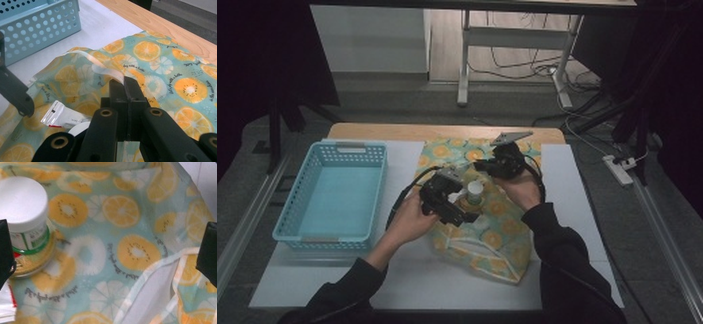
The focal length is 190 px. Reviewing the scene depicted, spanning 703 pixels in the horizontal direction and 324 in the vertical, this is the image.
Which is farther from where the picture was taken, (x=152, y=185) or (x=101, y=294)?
(x=152, y=185)

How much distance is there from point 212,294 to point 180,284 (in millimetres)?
34

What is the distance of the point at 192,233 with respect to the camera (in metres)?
0.220

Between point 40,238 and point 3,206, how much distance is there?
0.135 ft

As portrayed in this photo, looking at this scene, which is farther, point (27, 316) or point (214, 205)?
point (214, 205)

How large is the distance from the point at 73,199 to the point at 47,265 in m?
0.091

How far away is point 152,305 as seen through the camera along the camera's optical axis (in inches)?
7.57

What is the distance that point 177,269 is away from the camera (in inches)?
8.51

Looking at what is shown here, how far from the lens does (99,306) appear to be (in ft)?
0.585

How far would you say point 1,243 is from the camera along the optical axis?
74 mm

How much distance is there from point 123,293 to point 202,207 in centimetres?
13.1

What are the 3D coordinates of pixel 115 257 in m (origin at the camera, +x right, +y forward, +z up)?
(0.007, 0.207, -0.016)

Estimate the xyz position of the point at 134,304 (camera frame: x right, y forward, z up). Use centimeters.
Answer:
(2.5, 18.8, -6.0)

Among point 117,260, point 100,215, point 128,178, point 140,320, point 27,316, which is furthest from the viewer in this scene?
point 128,178

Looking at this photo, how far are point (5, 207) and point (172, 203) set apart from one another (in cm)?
16.6

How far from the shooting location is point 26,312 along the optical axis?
16.2 centimetres

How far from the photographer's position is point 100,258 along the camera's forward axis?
7.97 inches

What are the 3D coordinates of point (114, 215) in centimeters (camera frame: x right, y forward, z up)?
(0.7, 23.4, 3.3)

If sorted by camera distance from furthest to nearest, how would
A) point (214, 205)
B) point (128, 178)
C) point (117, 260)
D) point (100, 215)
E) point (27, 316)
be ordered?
point (214, 205) → point (128, 178) → point (100, 215) → point (117, 260) → point (27, 316)

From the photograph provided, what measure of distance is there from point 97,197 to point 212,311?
0.583 ft

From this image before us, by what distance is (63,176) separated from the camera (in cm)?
24.5

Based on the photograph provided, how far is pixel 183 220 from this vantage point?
21.5 cm

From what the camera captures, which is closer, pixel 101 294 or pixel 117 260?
pixel 101 294
